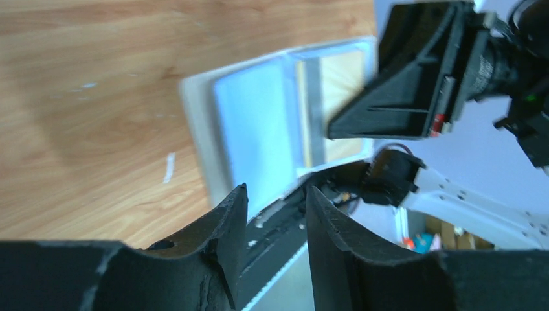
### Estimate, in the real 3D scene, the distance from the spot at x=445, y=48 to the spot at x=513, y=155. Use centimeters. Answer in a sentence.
The vector from the spot at x=445, y=48 to the spot at x=513, y=155 has a length of 55.6 centimetres.

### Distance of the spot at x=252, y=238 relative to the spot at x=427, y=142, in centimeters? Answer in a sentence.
The Euclidean distance from the spot at x=427, y=142 to the spot at x=252, y=238 measures 53.9 centimetres.

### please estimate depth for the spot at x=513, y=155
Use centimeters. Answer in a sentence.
The distance between the lens and the spot at x=513, y=155 is 59.3 centimetres.

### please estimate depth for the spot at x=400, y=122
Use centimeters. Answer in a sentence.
The image puts the spot at x=400, y=122 at a depth of 23.1 centimetres.

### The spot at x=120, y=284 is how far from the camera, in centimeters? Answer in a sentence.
Looking through the camera, the spot at x=120, y=284 is about 3.4 centimetres away.

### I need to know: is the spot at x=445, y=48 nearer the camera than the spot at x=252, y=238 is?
yes

